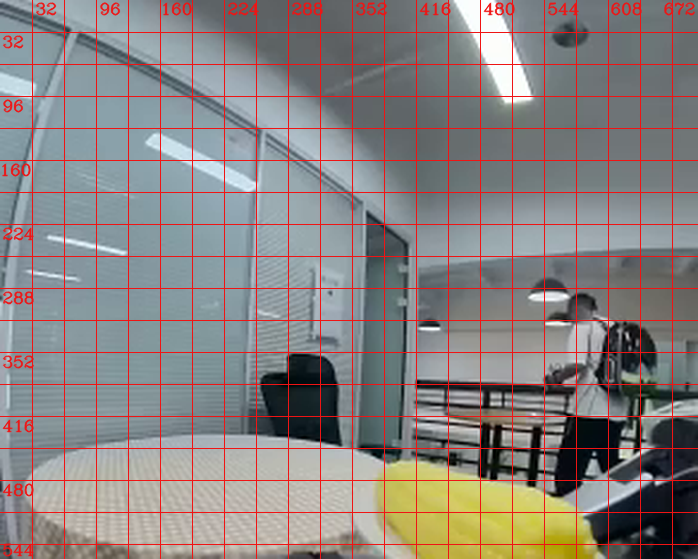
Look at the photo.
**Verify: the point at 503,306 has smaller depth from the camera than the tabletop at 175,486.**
no

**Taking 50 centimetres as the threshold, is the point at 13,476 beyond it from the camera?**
yes

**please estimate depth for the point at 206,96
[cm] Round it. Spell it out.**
one hundred seventy-two centimetres

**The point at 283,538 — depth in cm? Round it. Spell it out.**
forty-seven centimetres

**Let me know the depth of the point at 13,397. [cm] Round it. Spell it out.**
eighty-three centimetres

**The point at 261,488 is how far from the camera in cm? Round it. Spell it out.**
seventy centimetres

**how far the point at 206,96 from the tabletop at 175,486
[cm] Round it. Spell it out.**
one hundred seventy-seven centimetres

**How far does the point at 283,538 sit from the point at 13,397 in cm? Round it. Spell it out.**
one hundred five centimetres

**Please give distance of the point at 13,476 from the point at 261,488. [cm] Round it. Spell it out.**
ninety-one centimetres

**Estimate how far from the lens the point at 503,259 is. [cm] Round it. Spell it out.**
three hundred twenty-seven centimetres

